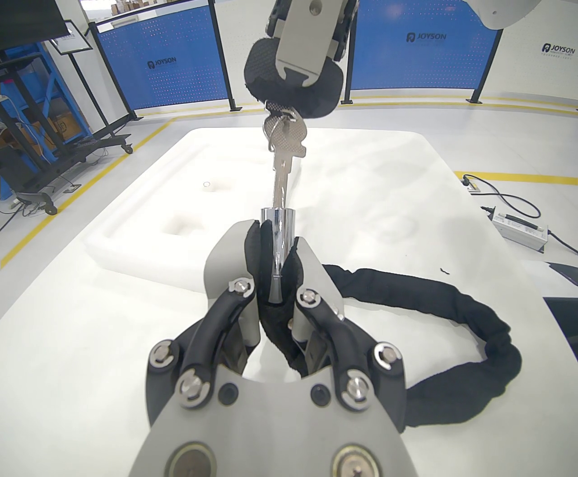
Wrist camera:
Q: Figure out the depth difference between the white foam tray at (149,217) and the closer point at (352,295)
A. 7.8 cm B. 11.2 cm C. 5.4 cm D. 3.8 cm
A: C
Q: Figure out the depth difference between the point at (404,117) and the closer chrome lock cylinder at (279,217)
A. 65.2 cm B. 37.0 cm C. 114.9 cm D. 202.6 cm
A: D
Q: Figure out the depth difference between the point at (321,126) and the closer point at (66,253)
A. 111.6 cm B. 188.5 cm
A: B
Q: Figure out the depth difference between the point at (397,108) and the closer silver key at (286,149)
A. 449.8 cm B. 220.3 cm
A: B
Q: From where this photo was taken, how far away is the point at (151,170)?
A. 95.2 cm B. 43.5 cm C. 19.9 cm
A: B
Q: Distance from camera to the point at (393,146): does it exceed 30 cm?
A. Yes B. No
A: A
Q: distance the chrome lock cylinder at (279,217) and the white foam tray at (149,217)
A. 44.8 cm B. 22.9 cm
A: B
